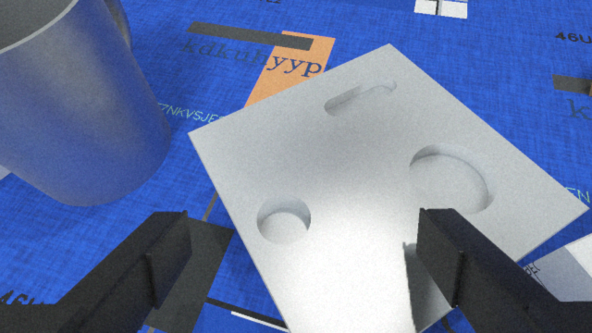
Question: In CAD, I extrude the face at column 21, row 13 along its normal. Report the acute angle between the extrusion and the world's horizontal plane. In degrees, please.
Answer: 0 degrees.

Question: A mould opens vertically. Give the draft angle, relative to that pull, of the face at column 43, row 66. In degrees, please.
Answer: 0 degrees.

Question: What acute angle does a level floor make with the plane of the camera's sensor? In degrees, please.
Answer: 33 degrees.

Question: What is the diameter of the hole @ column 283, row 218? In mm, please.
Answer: 22 mm.

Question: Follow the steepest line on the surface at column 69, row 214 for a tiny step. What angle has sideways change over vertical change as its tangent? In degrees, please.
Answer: 90 degrees.

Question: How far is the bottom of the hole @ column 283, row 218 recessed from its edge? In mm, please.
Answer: 12 mm.

